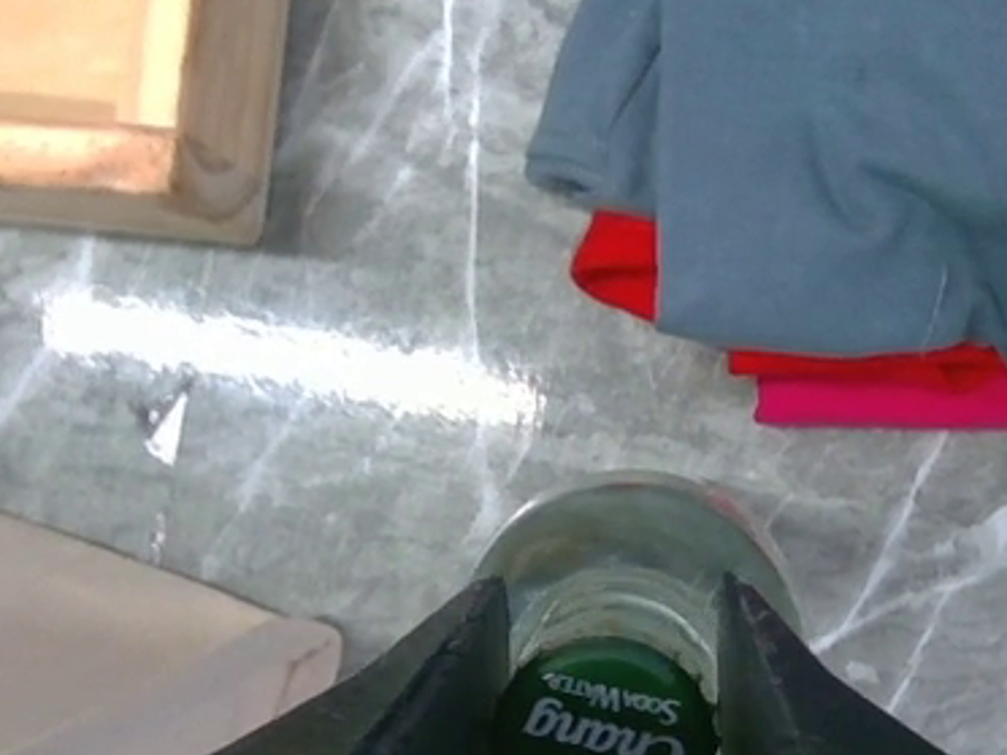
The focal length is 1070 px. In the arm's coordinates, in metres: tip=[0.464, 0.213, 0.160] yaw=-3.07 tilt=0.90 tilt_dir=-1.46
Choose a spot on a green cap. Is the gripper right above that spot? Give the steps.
Green cap: at (605, 731)
Going straight down, the gripper lands at: (607, 607)
Gap right in the image: about 0.002 m
Gap up in the image: about -0.012 m
Image right, in the arm's axes = (cos(yaw), sin(yaw)) = (cos(-3.07), sin(-3.07)) = (-0.997, -0.072)
Image up, in the arm's axes = (-sin(yaw), cos(yaw)) = (0.072, -0.997)
Move = gap right * image right + gap up * image up = 0.002 * (-0.997, -0.072) + (-0.012) * (0.072, -0.997) = (-0.003, 0.012) m
New position = tip + move = (0.464, 0.213) + (-0.003, 0.012) = (0.461, 0.225) m
Length of the move = sqrt((-0.003)^2 + 0.012^2) = 0.012 m
Lined up (within 0.02 m)? 0.012 < 0.02, so yes
